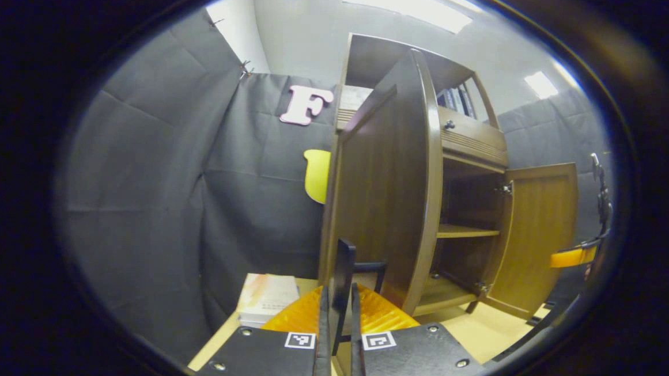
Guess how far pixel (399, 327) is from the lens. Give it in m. Somewhere near 0.066m.
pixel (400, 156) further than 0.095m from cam yep
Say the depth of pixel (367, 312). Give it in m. Close to 0.084m.
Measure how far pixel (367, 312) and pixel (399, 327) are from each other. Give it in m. About 0.023m apart.
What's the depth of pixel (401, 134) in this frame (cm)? 15.4cm, roughly.
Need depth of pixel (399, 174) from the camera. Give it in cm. Pixel (399, 174) sits about 15.5cm away.
